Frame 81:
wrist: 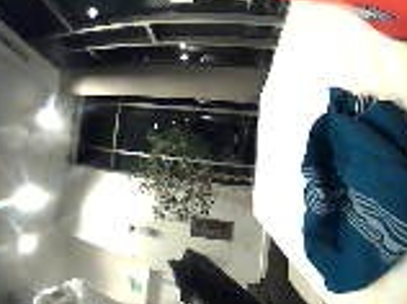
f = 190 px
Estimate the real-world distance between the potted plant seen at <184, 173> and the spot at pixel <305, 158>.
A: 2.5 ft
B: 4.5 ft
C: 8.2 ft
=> C: 8.2 ft
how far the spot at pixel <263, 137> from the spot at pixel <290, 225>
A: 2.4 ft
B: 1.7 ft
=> A: 2.4 ft
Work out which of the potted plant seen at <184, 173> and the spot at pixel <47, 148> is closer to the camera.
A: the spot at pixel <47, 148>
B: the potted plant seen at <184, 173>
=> B: the potted plant seen at <184, 173>
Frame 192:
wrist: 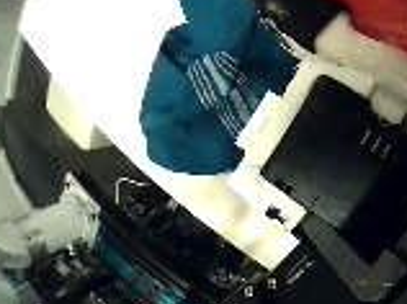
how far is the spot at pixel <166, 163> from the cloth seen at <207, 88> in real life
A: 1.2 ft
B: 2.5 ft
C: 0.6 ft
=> C: 0.6 ft
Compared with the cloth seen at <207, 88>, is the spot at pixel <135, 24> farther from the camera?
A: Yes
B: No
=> A: Yes
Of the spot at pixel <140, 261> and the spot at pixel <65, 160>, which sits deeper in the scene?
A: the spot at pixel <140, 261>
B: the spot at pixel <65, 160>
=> B: the spot at pixel <65, 160>
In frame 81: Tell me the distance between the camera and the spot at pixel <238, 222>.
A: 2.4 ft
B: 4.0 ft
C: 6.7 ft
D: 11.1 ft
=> D: 11.1 ft
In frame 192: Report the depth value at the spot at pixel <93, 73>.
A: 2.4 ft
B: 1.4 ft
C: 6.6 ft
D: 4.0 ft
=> B: 1.4 ft
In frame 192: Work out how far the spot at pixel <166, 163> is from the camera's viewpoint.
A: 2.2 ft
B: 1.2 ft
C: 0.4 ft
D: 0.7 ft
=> B: 1.2 ft
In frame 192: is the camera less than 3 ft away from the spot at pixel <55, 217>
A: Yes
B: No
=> A: Yes
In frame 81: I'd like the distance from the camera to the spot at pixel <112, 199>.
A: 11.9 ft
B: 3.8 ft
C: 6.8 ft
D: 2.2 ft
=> A: 11.9 ft
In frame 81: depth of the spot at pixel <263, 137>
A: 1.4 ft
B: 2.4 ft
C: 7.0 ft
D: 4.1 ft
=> D: 4.1 ft
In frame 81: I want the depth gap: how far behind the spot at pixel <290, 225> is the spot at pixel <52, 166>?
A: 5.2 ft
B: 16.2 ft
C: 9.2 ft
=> C: 9.2 ft
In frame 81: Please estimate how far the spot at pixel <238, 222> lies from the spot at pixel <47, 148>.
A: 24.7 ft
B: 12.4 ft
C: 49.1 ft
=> B: 12.4 ft
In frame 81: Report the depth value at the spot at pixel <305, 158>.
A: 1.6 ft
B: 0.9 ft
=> B: 0.9 ft
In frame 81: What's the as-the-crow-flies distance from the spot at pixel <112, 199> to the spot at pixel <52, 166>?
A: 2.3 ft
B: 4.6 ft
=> B: 4.6 ft
